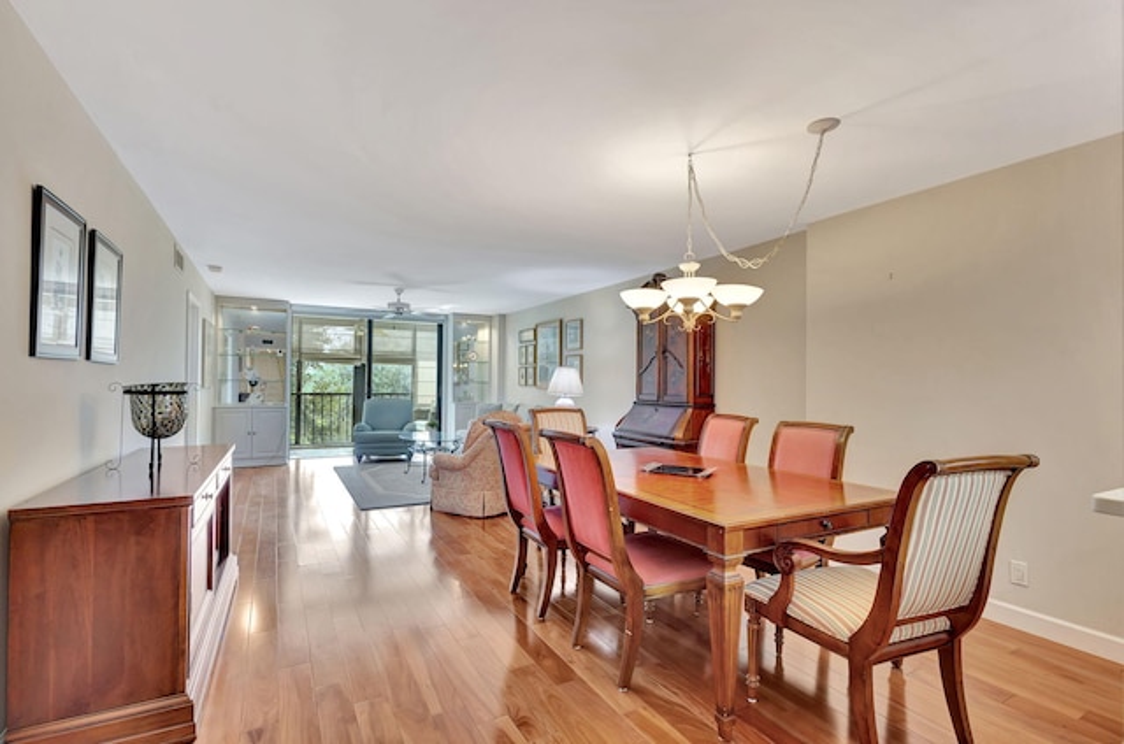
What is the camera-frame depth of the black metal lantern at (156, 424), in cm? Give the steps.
Edge pixels: (124, 385), (151, 481)
True span across the line of sight ~ 40.4 cm
Apparent span = sqrt((151 - 124)**2 + (481 - 385)**2) = 100 px
Focal length ~ 540 px
Distance from the camera = focal length * true span / apparent span = 540 * 40.4 / 100 = 218.2 cm
